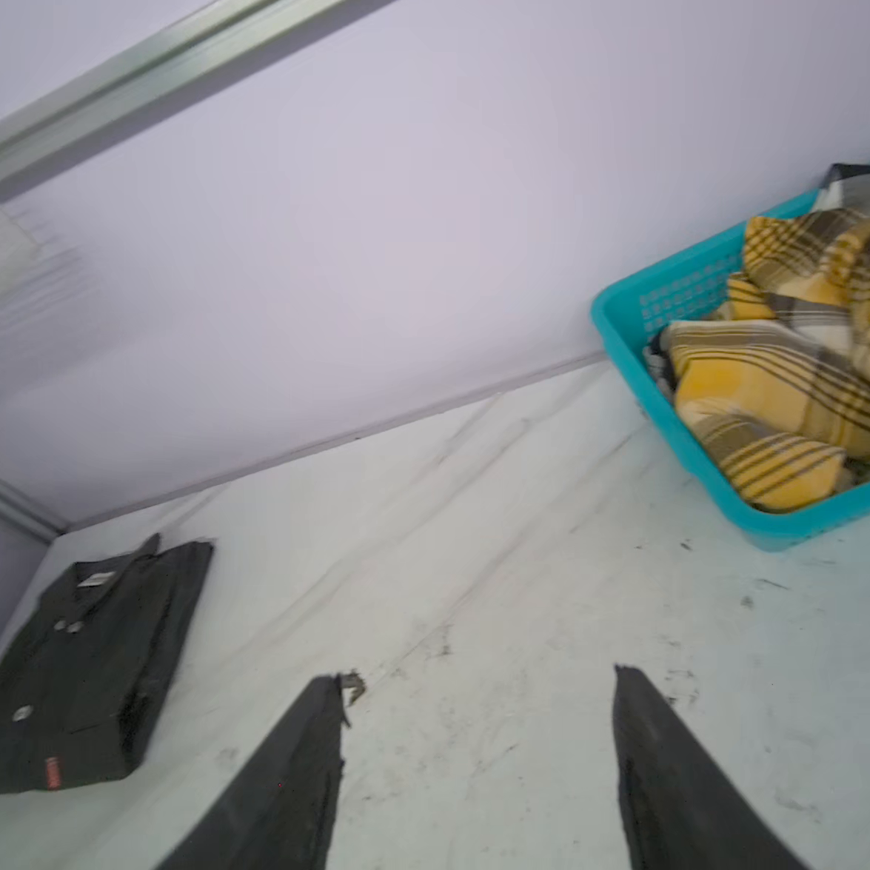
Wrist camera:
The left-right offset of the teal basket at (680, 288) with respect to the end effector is 7.7 in right.
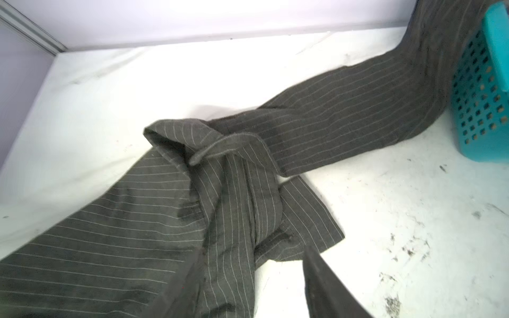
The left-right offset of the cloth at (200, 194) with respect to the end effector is 2.7 in left.
